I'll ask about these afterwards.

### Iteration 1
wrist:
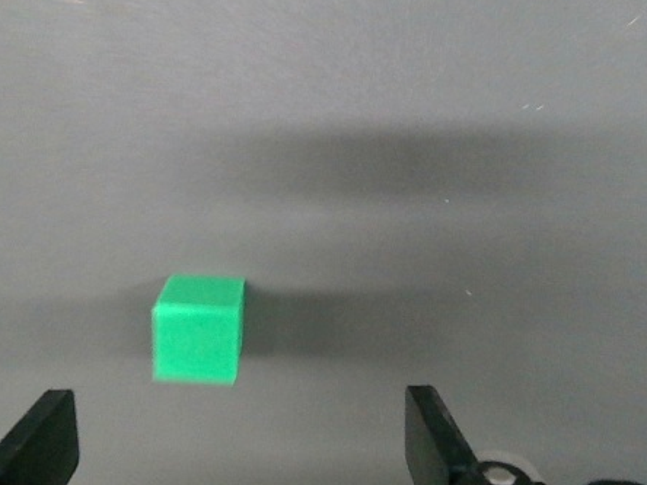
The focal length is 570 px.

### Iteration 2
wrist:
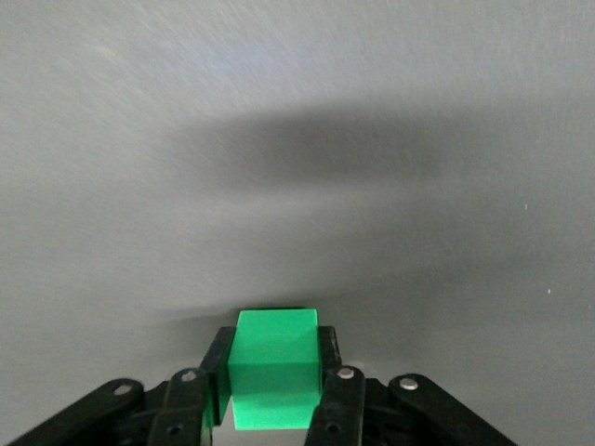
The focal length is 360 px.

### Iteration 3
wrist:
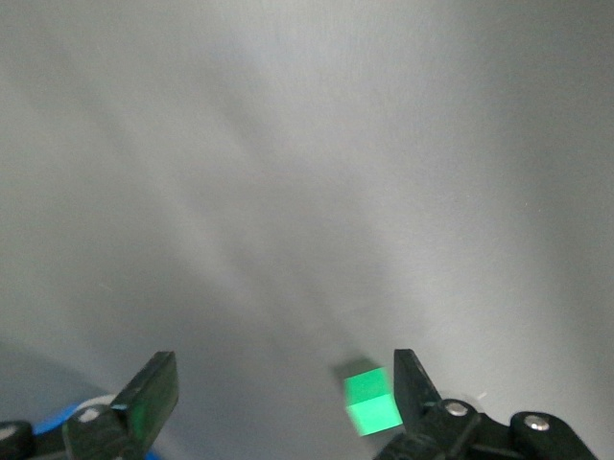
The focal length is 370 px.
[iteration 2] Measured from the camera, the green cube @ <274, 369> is 136 mm away.
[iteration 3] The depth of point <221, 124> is 265 mm.
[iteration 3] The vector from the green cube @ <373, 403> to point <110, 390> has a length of 245 mm.
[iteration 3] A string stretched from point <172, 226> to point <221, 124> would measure 90 mm.
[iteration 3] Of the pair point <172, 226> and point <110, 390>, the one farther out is point <110, 390>.
